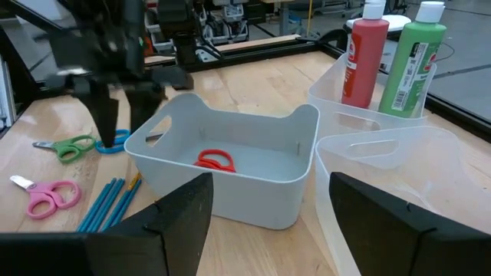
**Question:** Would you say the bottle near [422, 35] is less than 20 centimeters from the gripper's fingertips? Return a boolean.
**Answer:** False

